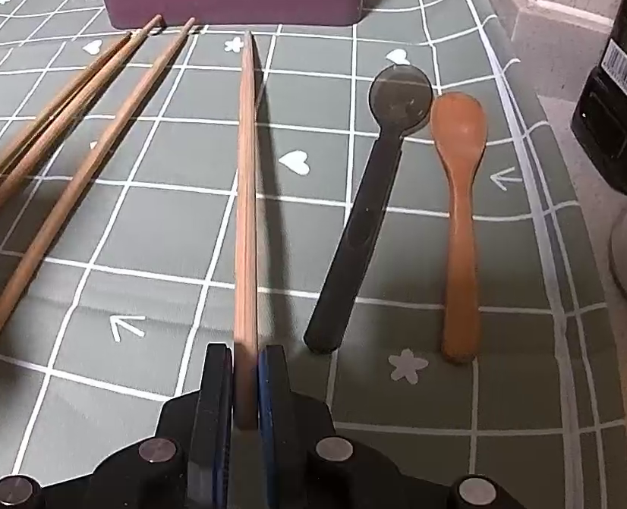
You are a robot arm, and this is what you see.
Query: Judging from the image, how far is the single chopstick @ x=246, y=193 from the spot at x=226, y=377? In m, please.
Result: 0.085 meters.
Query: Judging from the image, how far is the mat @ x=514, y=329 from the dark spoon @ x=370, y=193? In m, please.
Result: 0.083 meters.
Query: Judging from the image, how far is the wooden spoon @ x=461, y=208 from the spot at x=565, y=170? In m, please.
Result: 0.058 meters.
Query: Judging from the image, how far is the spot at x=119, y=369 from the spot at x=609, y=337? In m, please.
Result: 0.181 meters.
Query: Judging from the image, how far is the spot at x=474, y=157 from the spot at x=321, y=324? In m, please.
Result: 0.110 meters.
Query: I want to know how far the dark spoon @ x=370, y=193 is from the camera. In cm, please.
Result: 20.0 centimeters.
